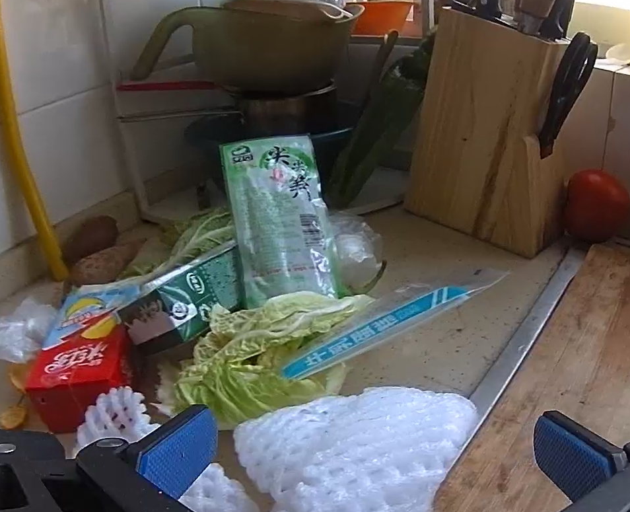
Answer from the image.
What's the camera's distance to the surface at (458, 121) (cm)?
41.9
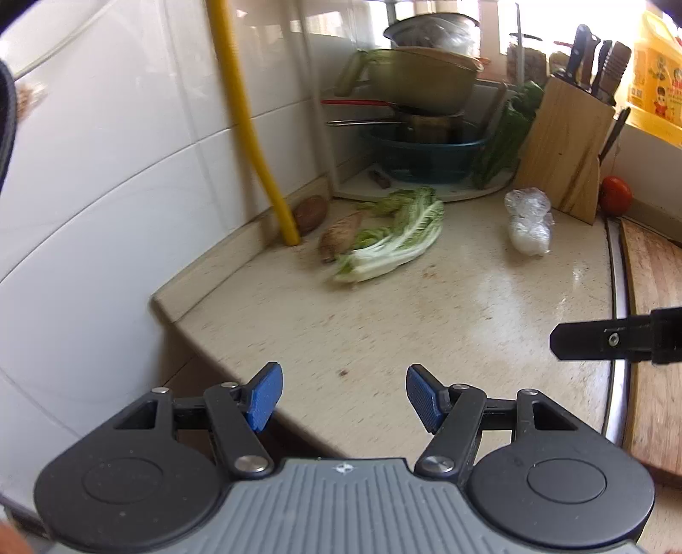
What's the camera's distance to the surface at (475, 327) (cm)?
28.4
